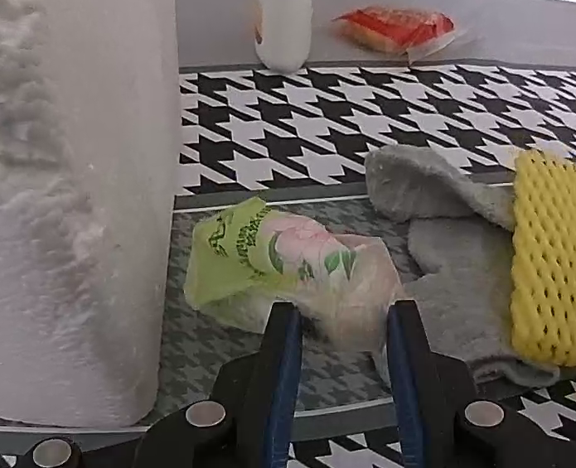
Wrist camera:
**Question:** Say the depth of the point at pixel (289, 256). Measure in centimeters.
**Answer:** 11.6

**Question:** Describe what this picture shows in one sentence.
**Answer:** A gripper's two dark fingers reach towards a clear and green plastic packet on a black, white and grey patterned surface, with a grey cloth and a bumpy yellow item to the right and a large whitish object on the left.

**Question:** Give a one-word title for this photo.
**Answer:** Gripping

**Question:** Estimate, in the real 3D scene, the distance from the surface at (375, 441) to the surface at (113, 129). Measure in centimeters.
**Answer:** 12.8

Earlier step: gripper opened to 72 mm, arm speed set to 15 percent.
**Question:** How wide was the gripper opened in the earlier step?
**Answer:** 72 mm

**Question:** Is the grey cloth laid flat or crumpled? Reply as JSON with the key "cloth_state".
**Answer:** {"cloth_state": "crumpled"}

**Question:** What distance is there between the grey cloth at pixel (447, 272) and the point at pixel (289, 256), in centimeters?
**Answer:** 10.4

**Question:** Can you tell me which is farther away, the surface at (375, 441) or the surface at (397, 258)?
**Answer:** surface at (397, 258)

